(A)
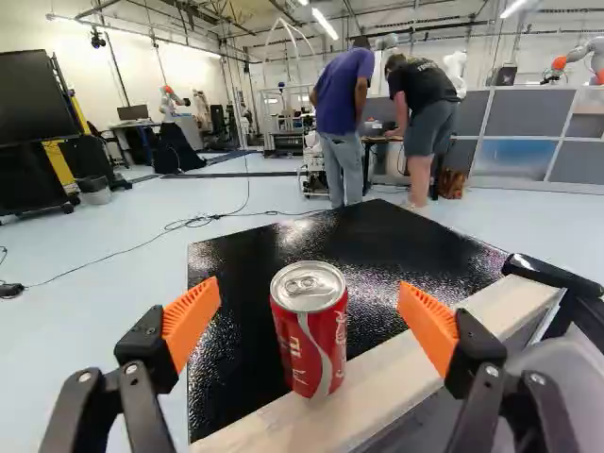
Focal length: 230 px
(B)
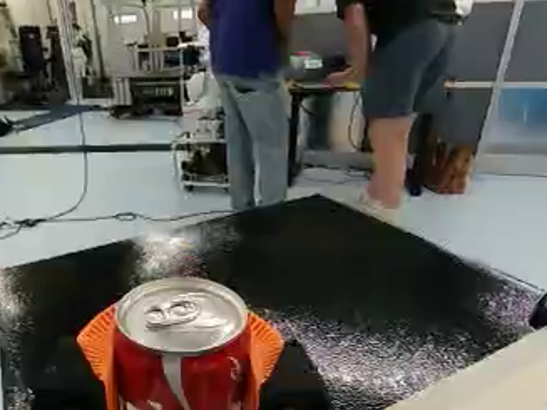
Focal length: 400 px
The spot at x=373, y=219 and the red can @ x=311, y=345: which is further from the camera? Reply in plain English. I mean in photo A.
The spot at x=373, y=219, by depth.
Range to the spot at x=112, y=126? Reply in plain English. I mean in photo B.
It's about 5413 millimeters away.
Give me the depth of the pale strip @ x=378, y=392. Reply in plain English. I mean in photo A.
Approximately 190 millimeters.
